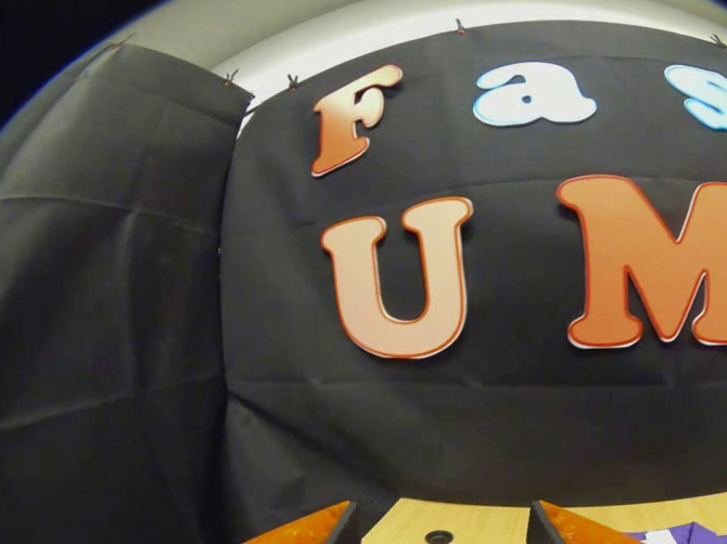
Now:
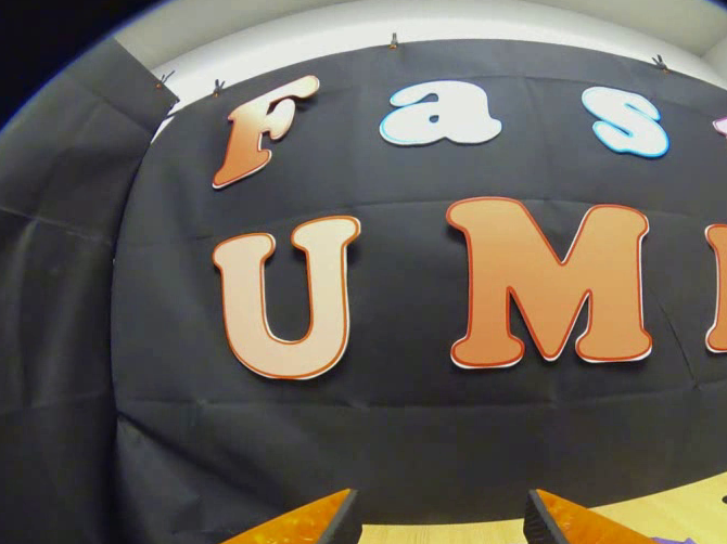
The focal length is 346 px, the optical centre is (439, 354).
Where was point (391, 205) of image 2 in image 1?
[498, 185]
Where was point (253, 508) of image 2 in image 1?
[357, 486]
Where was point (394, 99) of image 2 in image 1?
[481, 82]
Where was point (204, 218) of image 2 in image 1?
[308, 205]
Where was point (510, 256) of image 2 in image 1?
[625, 234]
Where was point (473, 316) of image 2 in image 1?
[591, 296]
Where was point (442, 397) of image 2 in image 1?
[558, 377]
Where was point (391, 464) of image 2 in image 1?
[504, 443]
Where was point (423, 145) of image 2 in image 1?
[522, 126]
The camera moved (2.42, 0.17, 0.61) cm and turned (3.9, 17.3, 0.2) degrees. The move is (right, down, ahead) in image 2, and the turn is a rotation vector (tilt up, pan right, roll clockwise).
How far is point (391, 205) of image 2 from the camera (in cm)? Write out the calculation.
Match in image 1: (498, 185)
Lens distortion: too large to triangulate
Depth ≈ 55.7 cm
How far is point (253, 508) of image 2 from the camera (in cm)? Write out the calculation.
Match in image 1: (357, 486)
Lens distortion: too large to triangulate
Depth ≈ 65.2 cm
